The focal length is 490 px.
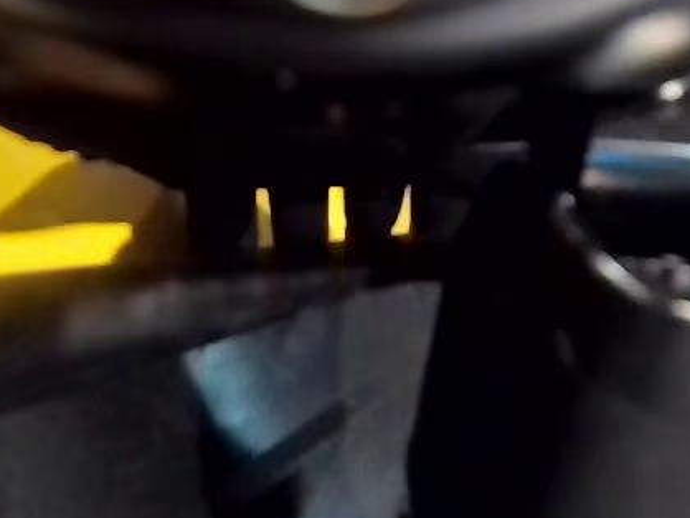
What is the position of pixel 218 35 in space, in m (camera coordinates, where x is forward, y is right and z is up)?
(0.049, -0.013, 0.022)

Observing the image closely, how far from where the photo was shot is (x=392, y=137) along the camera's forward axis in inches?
2.53

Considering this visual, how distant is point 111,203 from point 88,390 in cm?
3.2

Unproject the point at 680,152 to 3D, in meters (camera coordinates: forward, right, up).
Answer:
(0.055, 0.036, 0.011)

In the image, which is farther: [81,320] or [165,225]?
[165,225]

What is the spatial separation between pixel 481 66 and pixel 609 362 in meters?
0.032

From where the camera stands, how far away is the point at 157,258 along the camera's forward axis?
0.080 metres

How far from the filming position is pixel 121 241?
81mm

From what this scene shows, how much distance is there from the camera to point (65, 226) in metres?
0.077

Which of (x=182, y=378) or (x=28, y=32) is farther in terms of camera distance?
(x=182, y=378)

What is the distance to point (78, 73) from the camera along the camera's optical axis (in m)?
0.053

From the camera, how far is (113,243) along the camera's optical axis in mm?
80

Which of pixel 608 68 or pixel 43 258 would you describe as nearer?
pixel 608 68

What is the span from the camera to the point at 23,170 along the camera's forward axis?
0.079 metres

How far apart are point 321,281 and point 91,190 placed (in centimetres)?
4.2

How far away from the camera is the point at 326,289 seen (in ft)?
0.272

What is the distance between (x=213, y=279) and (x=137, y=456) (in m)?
0.029

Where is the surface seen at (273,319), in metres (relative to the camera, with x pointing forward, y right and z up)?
(0.080, -0.012, -0.010)

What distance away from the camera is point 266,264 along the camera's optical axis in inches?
3.18
